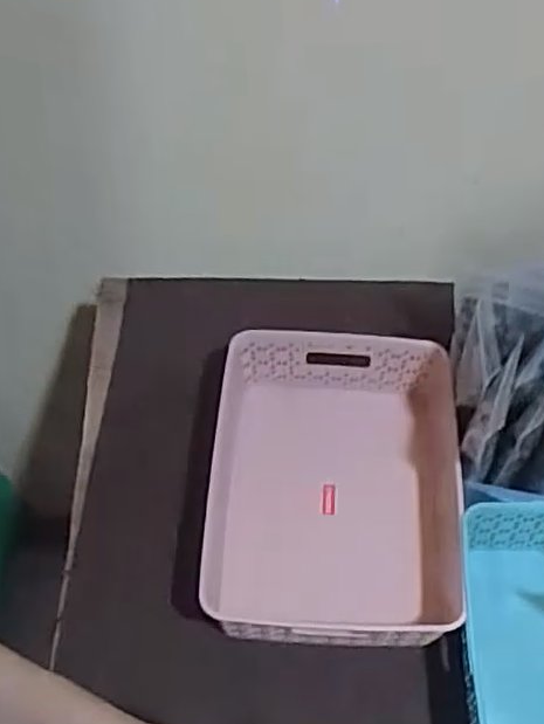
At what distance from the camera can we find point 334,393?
79.9 cm

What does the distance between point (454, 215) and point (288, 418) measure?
0.495m

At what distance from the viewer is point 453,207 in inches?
43.42

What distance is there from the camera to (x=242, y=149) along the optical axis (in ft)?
3.457

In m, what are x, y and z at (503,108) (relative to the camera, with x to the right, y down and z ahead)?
(0.292, -0.303, 0.951)

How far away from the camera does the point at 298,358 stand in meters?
0.787

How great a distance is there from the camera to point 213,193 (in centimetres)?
110.8

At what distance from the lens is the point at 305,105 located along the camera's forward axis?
0.987m

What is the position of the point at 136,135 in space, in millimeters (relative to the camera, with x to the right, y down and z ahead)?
(-169, -278, 1025)

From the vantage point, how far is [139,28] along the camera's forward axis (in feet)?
2.782

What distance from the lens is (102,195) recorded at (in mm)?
1105

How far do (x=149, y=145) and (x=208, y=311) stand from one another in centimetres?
27.9

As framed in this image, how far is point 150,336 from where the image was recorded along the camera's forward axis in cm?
86.8

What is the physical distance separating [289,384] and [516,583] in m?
0.320

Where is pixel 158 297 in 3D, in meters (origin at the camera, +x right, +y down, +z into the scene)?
(-0.129, -0.065, 0.896)

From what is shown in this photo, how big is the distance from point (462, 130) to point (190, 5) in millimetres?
381

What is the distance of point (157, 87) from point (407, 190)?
37.3cm
